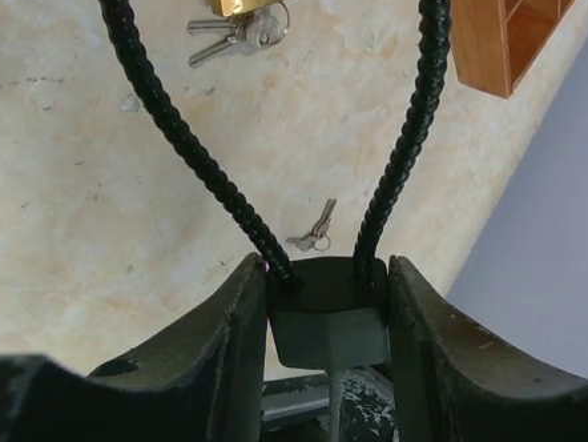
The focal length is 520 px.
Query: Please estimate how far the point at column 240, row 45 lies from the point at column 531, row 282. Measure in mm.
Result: 599
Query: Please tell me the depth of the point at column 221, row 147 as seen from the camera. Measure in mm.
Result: 283
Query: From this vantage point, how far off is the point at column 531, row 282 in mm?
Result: 705
